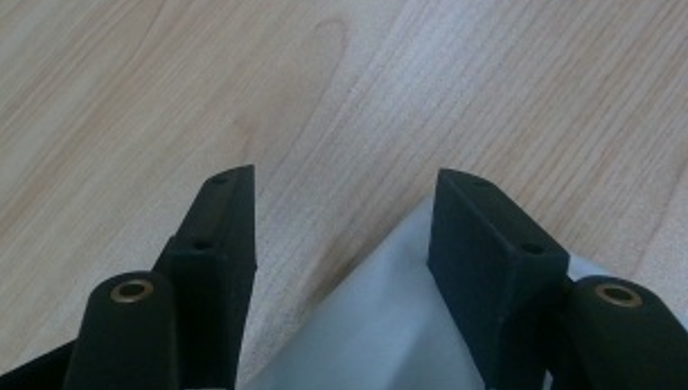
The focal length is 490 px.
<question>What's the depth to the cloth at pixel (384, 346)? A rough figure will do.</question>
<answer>about 10 centimeters</answer>
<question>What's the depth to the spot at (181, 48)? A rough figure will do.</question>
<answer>about 16 centimeters</answer>
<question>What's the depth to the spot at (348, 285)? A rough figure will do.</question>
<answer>about 11 centimeters</answer>
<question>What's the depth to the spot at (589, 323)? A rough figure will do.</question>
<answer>about 6 centimeters</answer>
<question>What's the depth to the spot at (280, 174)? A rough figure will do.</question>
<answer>about 14 centimeters</answer>
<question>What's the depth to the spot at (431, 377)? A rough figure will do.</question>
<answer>about 10 centimeters</answer>
